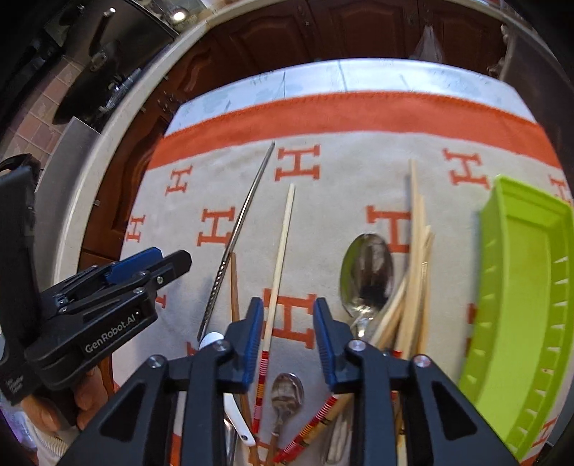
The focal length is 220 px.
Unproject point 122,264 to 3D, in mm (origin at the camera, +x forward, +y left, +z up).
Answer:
(148, 141, -15)

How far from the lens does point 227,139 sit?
10.25 inches

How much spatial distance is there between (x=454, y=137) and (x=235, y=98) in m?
0.324

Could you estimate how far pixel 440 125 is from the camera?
0.556 feet

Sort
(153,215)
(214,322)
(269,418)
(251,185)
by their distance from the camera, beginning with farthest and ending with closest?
1. (153,215)
2. (251,185)
3. (214,322)
4. (269,418)

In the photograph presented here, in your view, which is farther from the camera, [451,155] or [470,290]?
[451,155]

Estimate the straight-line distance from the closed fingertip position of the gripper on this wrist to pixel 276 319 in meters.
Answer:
0.057

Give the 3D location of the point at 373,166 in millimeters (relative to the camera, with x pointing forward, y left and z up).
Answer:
(185, -80, 76)

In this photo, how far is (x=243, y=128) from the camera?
256 millimetres

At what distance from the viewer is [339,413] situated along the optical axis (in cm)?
13.6

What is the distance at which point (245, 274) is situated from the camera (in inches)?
7.86

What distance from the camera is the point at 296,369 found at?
162 millimetres

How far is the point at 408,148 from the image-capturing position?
0.177 meters

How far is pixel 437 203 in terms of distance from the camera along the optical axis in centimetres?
15.6

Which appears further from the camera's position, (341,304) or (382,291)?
(341,304)

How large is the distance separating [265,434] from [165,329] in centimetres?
16.3

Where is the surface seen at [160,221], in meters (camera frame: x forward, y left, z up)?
(0.266, 0.176, 0.035)

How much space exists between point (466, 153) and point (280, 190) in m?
0.202

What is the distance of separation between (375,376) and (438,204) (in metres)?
0.161

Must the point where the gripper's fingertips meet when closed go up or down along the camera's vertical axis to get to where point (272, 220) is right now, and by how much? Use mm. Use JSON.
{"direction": "up", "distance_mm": 62}

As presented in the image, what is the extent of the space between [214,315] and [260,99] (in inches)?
11.79

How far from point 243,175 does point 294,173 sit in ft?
0.200

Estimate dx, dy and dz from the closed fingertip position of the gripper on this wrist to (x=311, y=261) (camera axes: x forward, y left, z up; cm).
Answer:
(5.3, -1.9, 2.4)

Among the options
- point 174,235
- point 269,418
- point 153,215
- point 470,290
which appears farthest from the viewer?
point 153,215

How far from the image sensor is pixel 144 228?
0.913 feet

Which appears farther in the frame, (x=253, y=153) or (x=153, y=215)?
(x=153, y=215)

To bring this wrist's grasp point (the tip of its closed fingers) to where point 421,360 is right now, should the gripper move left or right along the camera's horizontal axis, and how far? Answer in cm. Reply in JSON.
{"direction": "right", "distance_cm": 5.0}
